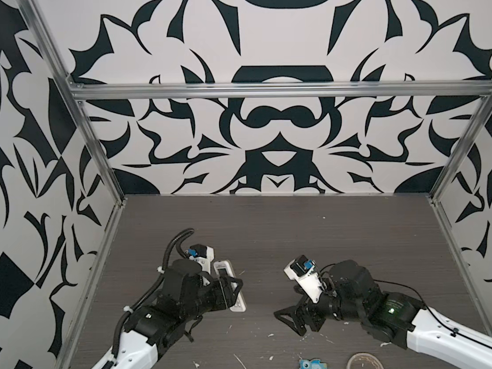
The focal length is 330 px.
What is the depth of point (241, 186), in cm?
125.0
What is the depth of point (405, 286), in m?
0.632
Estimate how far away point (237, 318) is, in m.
0.920
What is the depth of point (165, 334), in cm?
55.7
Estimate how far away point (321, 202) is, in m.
1.251
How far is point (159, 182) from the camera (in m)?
1.227
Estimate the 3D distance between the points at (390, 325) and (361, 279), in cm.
8.7
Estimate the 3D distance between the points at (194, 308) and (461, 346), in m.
0.453
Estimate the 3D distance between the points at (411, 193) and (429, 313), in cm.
82.9
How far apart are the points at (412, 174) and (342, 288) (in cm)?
79.9
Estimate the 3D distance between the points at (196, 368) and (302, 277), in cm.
40.4
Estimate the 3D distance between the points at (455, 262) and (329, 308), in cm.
65.1
